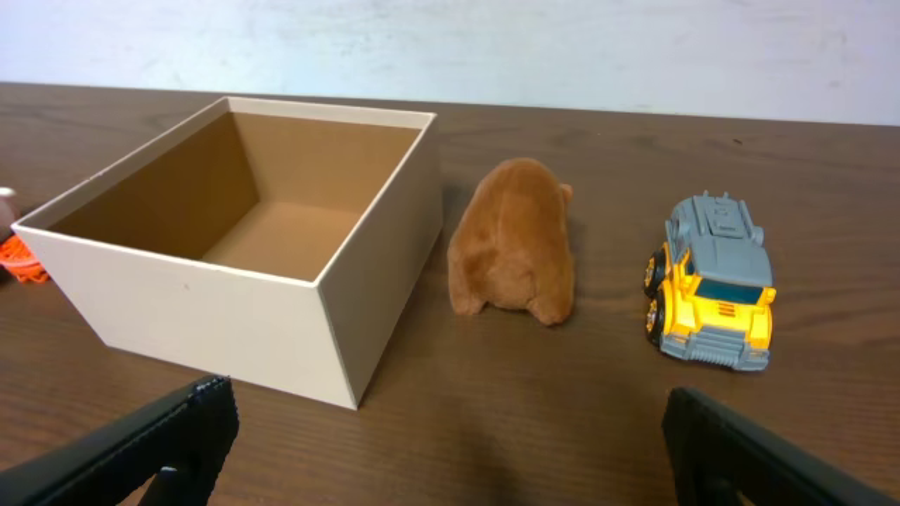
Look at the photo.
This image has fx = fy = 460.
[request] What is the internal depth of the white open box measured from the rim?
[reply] 106 mm
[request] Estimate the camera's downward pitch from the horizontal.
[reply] 40°
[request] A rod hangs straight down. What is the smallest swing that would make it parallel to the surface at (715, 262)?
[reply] 84°
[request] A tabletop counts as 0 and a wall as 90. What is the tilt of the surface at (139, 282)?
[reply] 89°
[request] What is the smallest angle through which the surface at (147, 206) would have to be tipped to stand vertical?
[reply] 1°
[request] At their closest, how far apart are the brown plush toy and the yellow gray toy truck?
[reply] 46 mm
